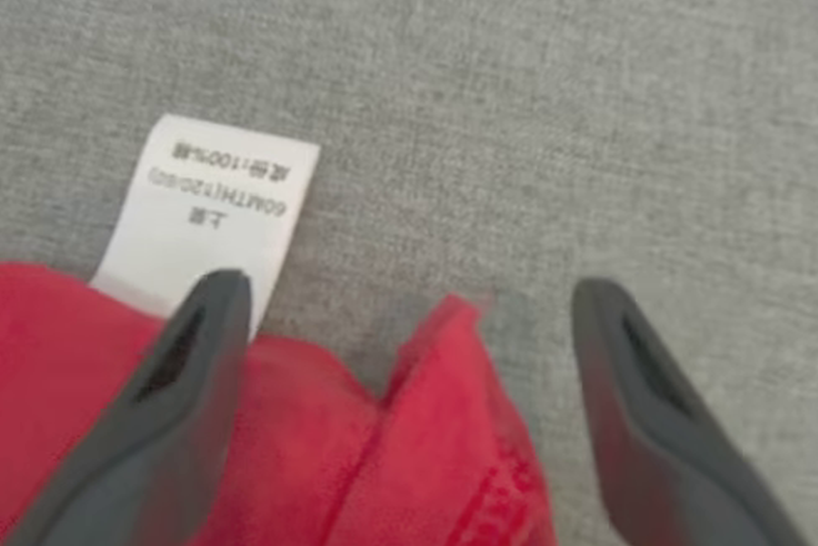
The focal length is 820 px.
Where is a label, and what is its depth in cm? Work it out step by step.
Position in the image: (213, 201)
Opposite edges: (126, 194), (290, 247)
Apparent size = √((290 - 126)² + (247 - 194)²) = 172 px
Real size ≈ 2.5 cm
Distance from the camera = focal length · real size / apparent size = 820 · 2.5 / 172 = 11.9 cm
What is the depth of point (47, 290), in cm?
11.2
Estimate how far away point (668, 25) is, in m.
0.142
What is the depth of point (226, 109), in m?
0.124
